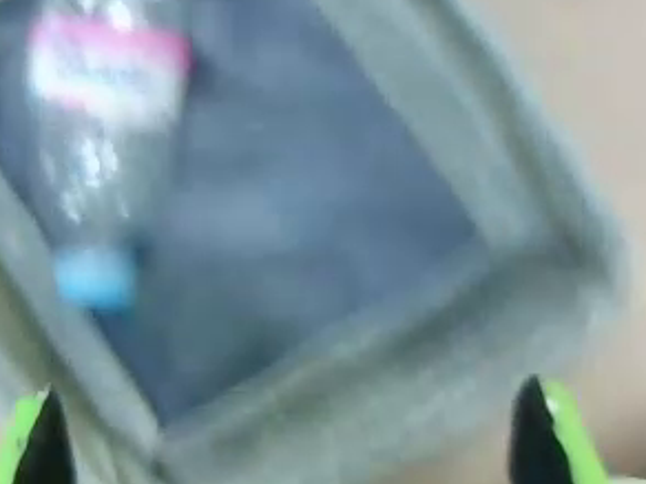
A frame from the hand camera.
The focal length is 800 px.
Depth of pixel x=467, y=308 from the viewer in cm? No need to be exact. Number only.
32

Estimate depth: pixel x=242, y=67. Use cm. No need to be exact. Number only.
33

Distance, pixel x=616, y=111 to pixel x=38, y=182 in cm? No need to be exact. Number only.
25

